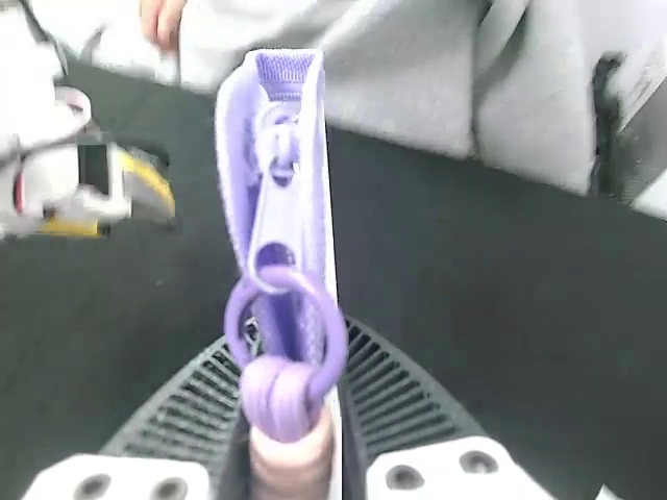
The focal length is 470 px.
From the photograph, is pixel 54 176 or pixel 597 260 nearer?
pixel 54 176

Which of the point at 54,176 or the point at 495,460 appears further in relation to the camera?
the point at 54,176

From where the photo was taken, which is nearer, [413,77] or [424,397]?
[424,397]

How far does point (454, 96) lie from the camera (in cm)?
42.7

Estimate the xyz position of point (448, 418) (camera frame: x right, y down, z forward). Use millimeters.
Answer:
(23, 32, 88)

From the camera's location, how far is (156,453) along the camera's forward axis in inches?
3.18

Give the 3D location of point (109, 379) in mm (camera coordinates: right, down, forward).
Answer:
(-140, 86, 307)

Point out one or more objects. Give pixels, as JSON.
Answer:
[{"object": "pouch", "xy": [274, 198]}]

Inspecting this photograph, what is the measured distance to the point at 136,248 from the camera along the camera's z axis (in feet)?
1.20

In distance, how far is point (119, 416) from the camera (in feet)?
0.97

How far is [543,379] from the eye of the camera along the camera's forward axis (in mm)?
326

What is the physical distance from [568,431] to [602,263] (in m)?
0.15

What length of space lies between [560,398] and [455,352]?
7.3 centimetres

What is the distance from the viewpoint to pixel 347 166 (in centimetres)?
42.6

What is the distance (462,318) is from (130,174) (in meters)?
0.24

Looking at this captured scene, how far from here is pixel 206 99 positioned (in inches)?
18.32

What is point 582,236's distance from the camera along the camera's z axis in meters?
0.40

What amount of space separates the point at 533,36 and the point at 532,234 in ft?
0.52
